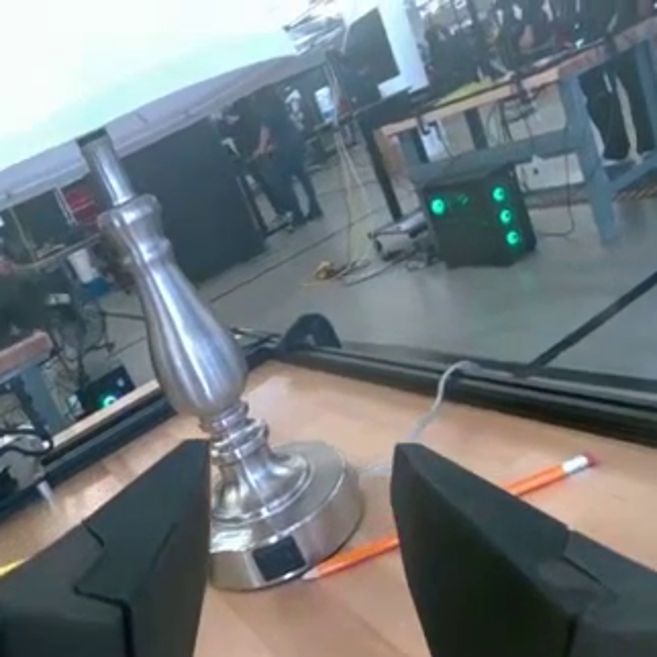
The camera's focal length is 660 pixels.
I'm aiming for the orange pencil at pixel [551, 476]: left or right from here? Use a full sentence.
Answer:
For alignment with the orange pencil at pixel [551, 476], the direction of travel is right.
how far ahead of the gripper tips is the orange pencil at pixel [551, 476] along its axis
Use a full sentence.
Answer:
The forward offset of the orange pencil at pixel [551, 476] from the gripper's fingertips along the tool axis is 9.8 inches.
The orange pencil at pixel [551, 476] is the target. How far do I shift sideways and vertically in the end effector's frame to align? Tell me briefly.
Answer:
Shift 6.8 inches right and 5.6 inches down.
